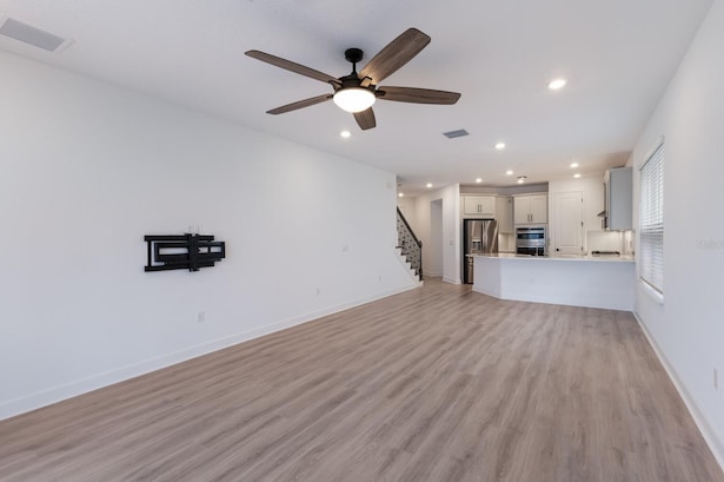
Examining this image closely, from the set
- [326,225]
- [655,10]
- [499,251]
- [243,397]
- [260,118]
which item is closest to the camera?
[655,10]

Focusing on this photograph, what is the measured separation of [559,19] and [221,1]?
88.8 inches

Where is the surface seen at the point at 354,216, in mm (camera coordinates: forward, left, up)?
(6608, 137, 490)

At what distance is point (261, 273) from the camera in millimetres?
4724

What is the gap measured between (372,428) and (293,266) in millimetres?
3215

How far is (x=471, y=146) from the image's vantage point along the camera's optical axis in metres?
5.42

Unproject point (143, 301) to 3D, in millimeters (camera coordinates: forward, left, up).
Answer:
(3465, 2269, -623)

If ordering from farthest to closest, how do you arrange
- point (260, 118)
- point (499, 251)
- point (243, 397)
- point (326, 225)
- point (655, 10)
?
point (499, 251) → point (326, 225) → point (260, 118) → point (243, 397) → point (655, 10)

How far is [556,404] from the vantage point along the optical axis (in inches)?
104

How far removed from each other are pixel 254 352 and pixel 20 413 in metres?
1.95

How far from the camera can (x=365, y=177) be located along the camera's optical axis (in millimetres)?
6922

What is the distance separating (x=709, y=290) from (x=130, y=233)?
4826mm

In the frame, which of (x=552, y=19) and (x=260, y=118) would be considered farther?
(x=260, y=118)

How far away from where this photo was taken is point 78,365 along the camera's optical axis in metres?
3.01

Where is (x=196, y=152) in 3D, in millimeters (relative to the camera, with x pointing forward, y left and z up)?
(3975, 1968, 1047)

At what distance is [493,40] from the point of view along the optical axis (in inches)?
99.5

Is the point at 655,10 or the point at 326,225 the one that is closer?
the point at 655,10

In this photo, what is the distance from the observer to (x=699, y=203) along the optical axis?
7.82 feet

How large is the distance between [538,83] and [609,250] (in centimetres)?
645

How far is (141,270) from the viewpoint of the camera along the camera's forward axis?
345 cm

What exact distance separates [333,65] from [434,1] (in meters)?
1.07

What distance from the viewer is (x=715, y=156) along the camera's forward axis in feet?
6.98

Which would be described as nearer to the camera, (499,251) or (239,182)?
(239,182)
